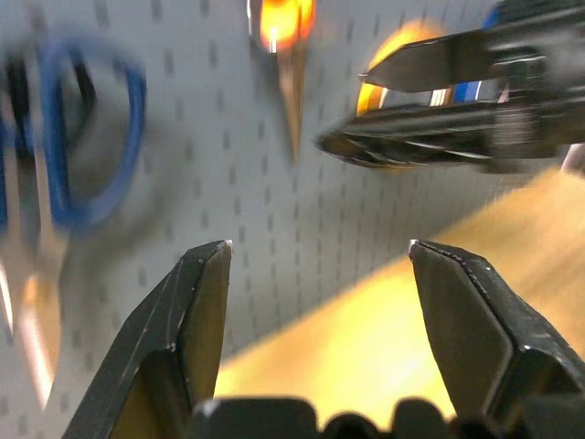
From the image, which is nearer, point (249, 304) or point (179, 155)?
point (179, 155)

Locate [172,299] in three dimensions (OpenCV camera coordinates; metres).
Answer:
(-0.024, 0.016, 0.072)

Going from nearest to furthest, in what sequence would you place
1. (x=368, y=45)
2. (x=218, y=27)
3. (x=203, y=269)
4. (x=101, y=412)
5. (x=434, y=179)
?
(x=101, y=412) < (x=203, y=269) < (x=218, y=27) < (x=368, y=45) < (x=434, y=179)

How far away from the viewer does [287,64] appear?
218mm

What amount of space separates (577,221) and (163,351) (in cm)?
54.9

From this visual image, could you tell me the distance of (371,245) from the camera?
364mm

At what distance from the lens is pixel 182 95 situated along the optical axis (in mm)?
193

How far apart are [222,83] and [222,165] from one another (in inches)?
1.98

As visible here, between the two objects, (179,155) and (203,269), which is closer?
(203,269)

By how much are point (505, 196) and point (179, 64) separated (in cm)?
47.1

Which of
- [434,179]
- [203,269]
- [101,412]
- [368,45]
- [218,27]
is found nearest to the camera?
[101,412]

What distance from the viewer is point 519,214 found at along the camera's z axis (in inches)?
18.34

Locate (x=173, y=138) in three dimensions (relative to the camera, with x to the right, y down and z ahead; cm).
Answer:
(-6.6, -4.6, 20.1)

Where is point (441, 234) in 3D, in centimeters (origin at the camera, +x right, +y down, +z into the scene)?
(17.8, 1.6, 43.1)

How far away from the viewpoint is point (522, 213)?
1.534ft

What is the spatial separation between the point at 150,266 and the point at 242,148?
95mm

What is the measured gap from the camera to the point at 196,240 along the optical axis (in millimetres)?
242

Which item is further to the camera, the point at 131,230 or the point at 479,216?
the point at 479,216

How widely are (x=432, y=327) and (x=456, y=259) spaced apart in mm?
21

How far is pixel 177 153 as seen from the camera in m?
0.21

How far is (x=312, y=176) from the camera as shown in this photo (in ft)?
0.91

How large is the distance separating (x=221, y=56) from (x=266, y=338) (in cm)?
23.6

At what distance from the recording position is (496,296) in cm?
7.2
